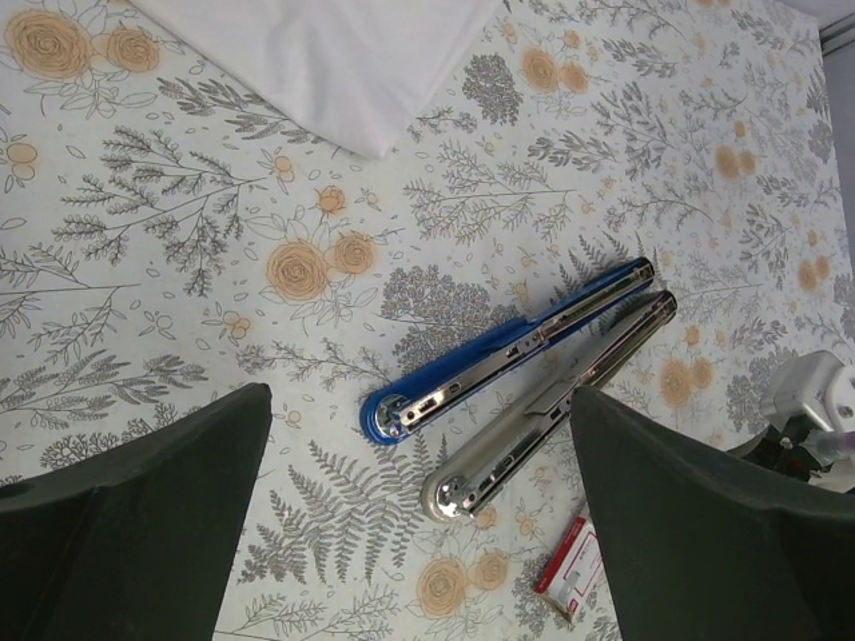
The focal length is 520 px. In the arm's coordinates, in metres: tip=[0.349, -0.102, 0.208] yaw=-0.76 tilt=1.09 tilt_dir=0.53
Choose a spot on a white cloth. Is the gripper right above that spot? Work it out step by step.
White cloth: at (352, 70)
Spot straight below the gripper: (273, 399)
Offset right in the picture ≈ 0.034 m
Offset up in the picture ≈ 0.214 m
Picture right, in the arm's axes = (cos(yaw), sin(yaw)) = (cos(-0.76), sin(-0.76)) = (0.725, -0.689)
Picture up, in the arm's axes = (-sin(yaw), cos(yaw)) = (0.689, 0.725)
Move = offset right * picture right + offset up * picture up = 0.034 * (0.725, -0.689) + 0.214 * (0.689, 0.725) = (0.172, 0.132) m
New position = tip + move = (0.349, -0.102) + (0.172, 0.132) = (0.521, 0.030) m
Distance to move = sqrt(0.172^2 + 0.132^2) = 0.217 m
Lined up (within 0.02 m)? 0.217 >= 0.02, so no
